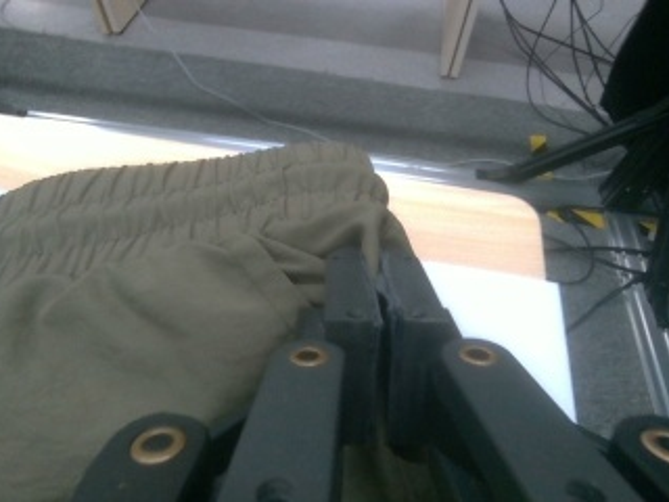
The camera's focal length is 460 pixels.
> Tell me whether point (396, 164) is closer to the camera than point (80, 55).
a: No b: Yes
b
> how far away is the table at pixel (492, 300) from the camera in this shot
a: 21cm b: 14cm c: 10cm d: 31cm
d
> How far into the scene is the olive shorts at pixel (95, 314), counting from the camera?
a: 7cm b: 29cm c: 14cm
c
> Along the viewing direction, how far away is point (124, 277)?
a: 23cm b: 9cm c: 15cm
c
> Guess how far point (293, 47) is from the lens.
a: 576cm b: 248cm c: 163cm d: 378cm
c
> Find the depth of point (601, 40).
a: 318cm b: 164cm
b
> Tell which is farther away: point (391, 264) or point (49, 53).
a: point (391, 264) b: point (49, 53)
b
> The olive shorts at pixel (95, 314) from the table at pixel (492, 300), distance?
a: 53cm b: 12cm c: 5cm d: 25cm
d
